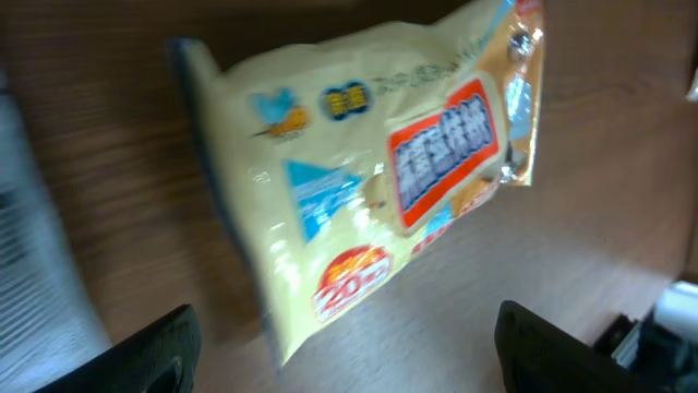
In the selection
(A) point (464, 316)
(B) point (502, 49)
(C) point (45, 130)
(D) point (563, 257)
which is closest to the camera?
(C) point (45, 130)

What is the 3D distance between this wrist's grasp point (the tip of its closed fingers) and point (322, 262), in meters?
0.044

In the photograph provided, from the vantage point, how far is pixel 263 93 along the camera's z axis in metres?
0.110

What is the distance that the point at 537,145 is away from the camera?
0.283 m

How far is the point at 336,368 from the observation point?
20.1 cm

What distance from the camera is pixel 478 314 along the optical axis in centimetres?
27.7

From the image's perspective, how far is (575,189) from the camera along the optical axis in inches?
13.36

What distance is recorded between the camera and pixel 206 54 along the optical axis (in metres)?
0.133

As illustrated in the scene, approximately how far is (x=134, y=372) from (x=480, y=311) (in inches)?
10.32

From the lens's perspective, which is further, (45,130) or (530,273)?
(530,273)

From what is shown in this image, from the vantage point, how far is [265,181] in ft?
0.375

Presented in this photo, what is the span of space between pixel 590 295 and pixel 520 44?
357 mm

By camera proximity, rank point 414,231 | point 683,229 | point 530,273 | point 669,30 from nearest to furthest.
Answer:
1. point 414,231
2. point 530,273
3. point 669,30
4. point 683,229

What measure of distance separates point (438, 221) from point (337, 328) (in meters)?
0.082

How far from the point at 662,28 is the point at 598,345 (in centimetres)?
39.5

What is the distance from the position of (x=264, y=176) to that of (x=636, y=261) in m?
0.589

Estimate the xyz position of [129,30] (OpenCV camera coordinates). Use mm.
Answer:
(-74, -56, 118)

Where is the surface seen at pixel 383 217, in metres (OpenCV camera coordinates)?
(0.014, 0.009, 0.147)

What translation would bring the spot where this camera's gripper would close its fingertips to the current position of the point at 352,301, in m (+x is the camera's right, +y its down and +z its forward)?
(0.002, 0.013, 0.063)

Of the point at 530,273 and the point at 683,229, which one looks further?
the point at 683,229

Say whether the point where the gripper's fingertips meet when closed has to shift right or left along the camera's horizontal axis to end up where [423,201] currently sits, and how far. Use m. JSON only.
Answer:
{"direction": "right", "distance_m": 0.034}

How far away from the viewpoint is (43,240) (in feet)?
0.343

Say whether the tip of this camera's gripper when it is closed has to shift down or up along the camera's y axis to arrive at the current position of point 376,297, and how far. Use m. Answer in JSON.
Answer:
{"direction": "down", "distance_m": 0.026}

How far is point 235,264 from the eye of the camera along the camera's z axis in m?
0.154

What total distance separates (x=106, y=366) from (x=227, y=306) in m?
0.095

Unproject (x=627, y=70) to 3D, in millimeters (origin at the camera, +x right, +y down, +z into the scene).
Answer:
(288, -131, 363)
